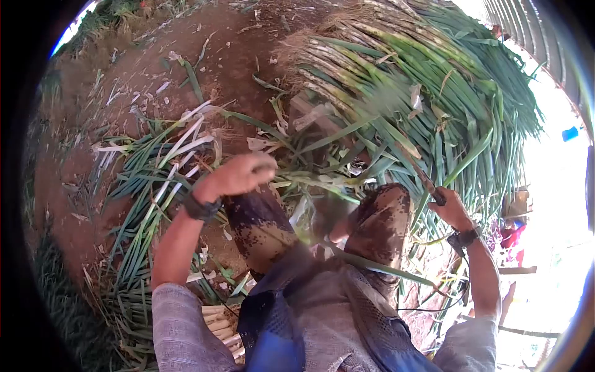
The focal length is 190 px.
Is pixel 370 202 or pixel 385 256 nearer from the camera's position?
pixel 385 256

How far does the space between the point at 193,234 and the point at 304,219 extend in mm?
590

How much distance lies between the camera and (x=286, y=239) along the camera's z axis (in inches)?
16.81

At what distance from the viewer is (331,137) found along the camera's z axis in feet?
2.084

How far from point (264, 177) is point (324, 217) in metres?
0.566

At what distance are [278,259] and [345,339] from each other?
9.49 inches

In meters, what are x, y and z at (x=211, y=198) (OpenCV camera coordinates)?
(-0.174, 0.016, 0.301)

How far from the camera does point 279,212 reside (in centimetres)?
40.8

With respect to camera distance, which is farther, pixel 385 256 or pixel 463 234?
pixel 385 256

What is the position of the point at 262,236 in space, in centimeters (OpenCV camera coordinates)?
(-10.1, 9.9, 38.0)

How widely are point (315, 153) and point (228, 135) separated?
447mm

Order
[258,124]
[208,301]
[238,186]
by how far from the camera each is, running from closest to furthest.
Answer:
[238,186] → [208,301] → [258,124]

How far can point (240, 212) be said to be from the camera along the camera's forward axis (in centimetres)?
36.1

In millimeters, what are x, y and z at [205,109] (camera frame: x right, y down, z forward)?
(-547, -412, 818)

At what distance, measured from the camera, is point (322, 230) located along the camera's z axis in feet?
2.836

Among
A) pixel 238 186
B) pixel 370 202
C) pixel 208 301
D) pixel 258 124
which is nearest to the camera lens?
pixel 238 186

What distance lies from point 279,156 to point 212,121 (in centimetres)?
40.0

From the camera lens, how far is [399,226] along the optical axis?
433mm

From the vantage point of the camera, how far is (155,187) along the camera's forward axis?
711 mm

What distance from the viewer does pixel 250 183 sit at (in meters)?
0.339

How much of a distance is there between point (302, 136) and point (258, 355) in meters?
0.862

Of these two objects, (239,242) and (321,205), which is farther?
(321,205)

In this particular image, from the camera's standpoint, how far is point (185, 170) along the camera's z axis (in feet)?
2.501
